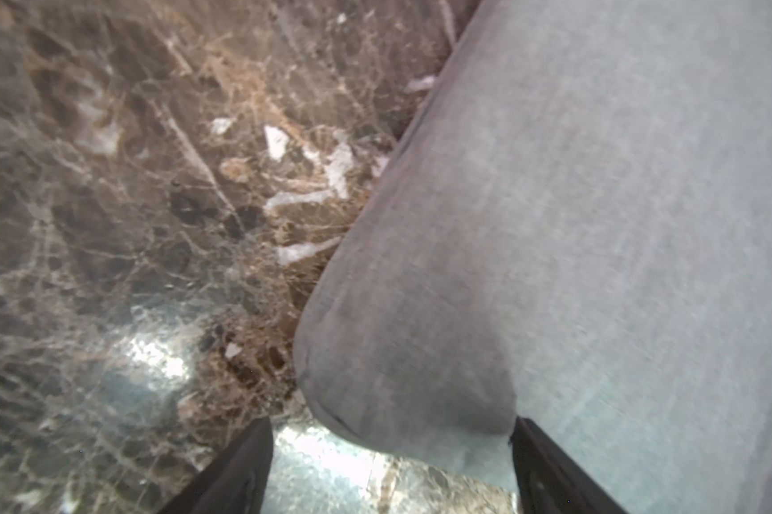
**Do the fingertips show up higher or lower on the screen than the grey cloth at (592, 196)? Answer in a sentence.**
The fingertips are lower in the frame.

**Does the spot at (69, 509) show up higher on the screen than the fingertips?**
No.

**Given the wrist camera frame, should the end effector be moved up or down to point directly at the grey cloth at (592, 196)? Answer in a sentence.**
In the camera picture, the jaws need to travel toward the grey cloth by going up.

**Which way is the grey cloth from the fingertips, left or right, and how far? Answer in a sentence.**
The lateral move that lines the hand up with the grey cloth is 7.0 cm right.

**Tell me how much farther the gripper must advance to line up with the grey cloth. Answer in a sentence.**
In the gripper's forward direction, the gap from the tips to the grey cloth measures 4.1 cm.

